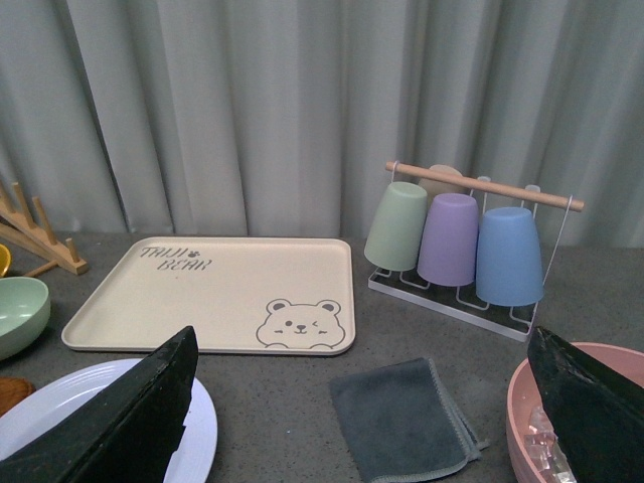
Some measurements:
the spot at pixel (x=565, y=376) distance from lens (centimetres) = 8.5
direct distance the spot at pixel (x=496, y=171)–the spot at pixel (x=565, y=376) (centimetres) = 67.6
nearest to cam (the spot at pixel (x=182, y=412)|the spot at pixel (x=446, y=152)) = spot at pixel (x=182, y=412)
